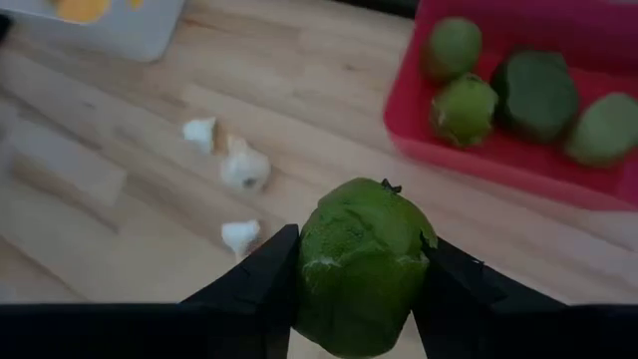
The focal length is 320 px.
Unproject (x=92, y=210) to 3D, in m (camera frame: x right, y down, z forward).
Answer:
(-0.256, 0.032, 0.357)

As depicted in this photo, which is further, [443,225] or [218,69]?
[218,69]

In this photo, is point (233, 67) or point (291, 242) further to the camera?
point (233, 67)

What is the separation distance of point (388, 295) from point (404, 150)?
19.7 centimetres

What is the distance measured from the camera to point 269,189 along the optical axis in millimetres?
309

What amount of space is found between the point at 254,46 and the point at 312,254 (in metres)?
0.316

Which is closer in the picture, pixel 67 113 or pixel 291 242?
pixel 291 242

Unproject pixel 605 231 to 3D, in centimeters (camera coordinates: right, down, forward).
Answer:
(20.9, 3.7, 23.6)

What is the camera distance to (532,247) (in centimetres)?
24.6

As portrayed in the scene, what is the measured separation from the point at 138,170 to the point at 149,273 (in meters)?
0.112

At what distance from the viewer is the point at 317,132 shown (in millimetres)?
309

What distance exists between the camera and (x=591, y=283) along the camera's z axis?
0.232 meters

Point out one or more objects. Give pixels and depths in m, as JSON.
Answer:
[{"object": "dull green fruit", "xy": [359, 261], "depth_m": 0.079}]

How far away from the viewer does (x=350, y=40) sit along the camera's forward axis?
31.9 centimetres

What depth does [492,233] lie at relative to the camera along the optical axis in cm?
25.5

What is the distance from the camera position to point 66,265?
351 mm

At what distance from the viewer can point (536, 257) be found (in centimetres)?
24.4

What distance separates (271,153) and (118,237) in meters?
0.191
